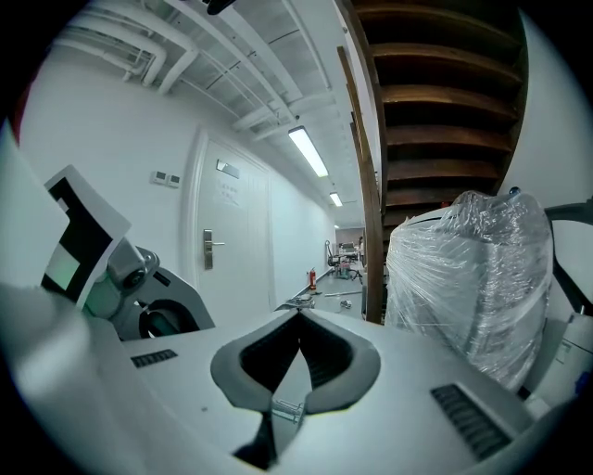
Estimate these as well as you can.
[request] What is the depth separation between the spot at pixel [418, 275] and the spot at pixel [238, 121], the farther of the two?
[reply] 0.86 m
[request] How much extra depth does the spot at pixel [309, 268] have over the spot at pixel [213, 283]?
[reply] 1.93 m
[request] How much distance separates the camera from the spot at pixel [345, 181]?
[reply] 3.39 m
[request] Between the spot at pixel [251, 134] and the spot at pixel [238, 121], what's the distance?
[reply] 0.38 m
[request] i need the depth for the spot at pixel [348, 237]
[reply] 4.23 m
